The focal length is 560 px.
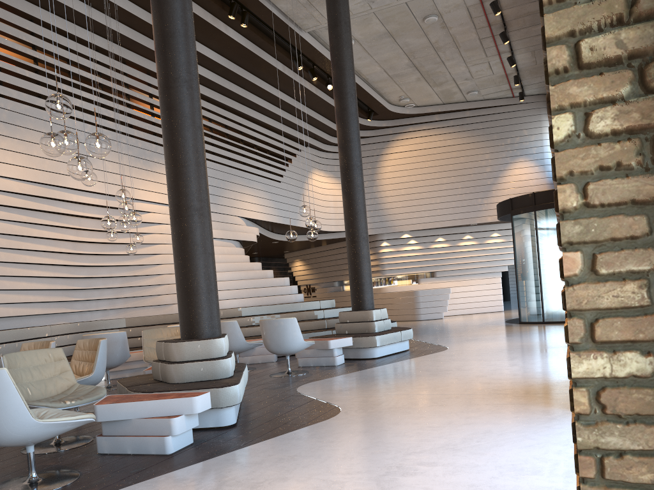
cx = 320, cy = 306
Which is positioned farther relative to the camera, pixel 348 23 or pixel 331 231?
pixel 331 231

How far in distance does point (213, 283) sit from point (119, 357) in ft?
9.90

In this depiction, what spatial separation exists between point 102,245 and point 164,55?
4.85 metres

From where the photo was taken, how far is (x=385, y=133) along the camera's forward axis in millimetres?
16617

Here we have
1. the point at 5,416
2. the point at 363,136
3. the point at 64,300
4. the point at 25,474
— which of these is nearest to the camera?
the point at 5,416

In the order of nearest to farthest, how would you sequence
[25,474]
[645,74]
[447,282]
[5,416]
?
[645,74] < [5,416] < [25,474] < [447,282]

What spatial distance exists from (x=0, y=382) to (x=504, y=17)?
11.4 m

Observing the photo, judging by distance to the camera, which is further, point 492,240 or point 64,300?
point 492,240

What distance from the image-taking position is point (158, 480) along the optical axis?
3.31 metres

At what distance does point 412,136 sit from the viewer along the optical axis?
1655 centimetres

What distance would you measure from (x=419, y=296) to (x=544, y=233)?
18.9ft

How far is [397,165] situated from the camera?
54.9 feet

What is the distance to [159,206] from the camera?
9.98 metres

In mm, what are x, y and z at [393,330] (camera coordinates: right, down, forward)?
(1153, 397, 8940)

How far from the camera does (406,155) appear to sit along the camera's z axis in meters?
16.7

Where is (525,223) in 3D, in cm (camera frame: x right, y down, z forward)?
(438, -176, 1205)

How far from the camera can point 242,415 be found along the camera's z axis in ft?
16.6

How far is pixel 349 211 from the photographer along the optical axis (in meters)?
9.08

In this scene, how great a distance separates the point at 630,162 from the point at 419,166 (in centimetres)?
1585

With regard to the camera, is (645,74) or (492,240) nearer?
(645,74)

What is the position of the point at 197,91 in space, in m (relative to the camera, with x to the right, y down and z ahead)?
(-1.12, -1.96, 5.15)

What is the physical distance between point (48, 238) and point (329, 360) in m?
4.43

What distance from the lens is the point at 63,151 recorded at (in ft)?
12.6
